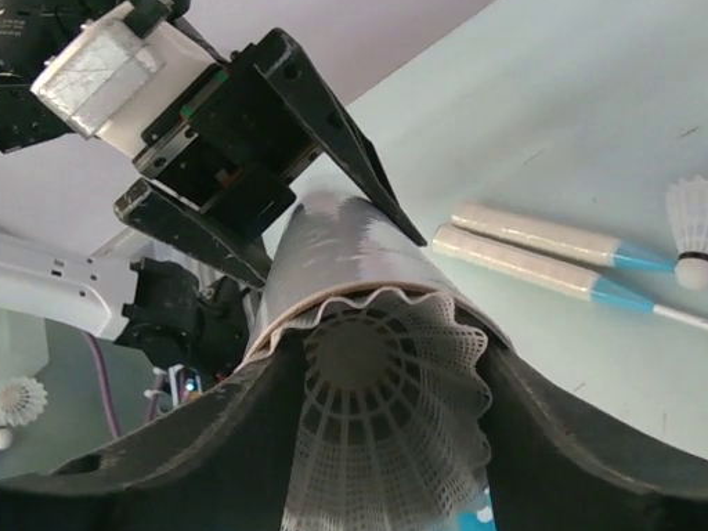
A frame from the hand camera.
### Depth of the point at column 383, row 501 from the viewer in inches?
5.7 inches

### How far apart are the point at column 342, row 304 and the point at column 109, row 329 in real space, point to point in inches?
18.7 inches

### Work out how far the point at column 375, row 17 is from the camera's viewpoint. Measure in inches.
30.3 inches

### For this image, determine the depth of the point at column 109, row 329. Measure in inches.
21.8 inches

### Is the point at column 342, row 304 less than 7.5 inches from the camera? Yes or no?
yes

### Please determine whether the point at column 212, row 421 is closer to the camera than the point at column 166, row 155. Yes or no?
yes

